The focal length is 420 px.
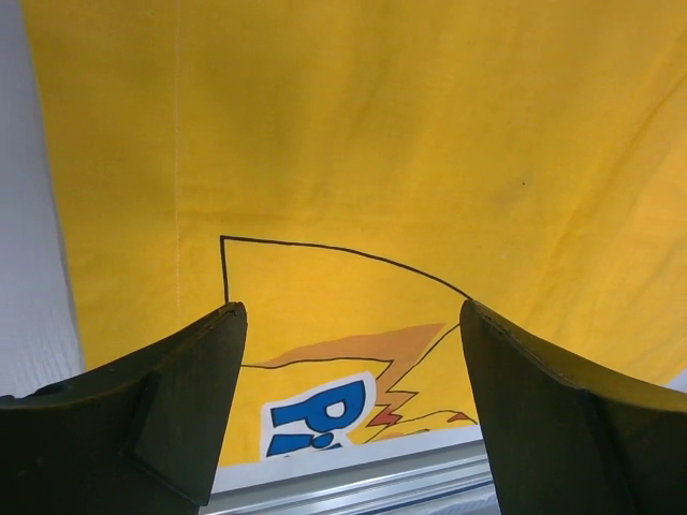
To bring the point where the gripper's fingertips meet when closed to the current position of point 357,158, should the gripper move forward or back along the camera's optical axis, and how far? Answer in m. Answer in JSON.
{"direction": "forward", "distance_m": 0.035}

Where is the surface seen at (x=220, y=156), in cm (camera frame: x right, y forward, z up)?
(-5.1, 16.5, 4.0)

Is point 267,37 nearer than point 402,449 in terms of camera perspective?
Yes

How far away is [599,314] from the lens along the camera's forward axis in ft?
1.076

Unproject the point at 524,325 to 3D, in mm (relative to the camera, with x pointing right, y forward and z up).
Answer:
(127, 302, -49)

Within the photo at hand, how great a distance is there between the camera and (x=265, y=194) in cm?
18.1

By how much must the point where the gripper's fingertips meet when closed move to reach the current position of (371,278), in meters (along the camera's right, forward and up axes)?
(0.012, 0.080, 0.008)

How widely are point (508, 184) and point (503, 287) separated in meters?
0.078

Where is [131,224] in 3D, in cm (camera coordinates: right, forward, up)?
(-8.9, 17.0, 1.4)

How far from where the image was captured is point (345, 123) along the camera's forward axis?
17.3 cm

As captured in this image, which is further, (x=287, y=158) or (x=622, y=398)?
(x=287, y=158)

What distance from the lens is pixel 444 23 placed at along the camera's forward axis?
161mm

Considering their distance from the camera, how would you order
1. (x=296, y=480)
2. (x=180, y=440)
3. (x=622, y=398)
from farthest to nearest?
1. (x=296, y=480)
2. (x=180, y=440)
3. (x=622, y=398)

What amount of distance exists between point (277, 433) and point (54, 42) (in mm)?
253

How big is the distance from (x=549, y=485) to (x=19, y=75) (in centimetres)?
18.3

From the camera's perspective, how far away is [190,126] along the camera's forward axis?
0.155 m

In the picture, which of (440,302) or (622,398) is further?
(440,302)

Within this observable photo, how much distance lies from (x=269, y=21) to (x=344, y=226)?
93 mm

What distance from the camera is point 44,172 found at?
0.490 feet

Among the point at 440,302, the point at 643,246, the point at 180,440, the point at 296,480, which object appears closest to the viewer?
the point at 180,440

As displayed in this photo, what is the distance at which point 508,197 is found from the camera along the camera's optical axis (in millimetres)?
225

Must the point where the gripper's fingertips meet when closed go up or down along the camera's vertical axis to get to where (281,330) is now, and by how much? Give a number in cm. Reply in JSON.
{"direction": "down", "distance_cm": 2.1}

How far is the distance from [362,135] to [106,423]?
0.144 meters

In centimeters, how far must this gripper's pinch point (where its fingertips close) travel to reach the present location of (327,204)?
6.3

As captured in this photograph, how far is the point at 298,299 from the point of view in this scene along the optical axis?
0.222 m

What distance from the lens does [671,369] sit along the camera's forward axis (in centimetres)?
44.3

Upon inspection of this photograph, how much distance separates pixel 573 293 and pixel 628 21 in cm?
17.6
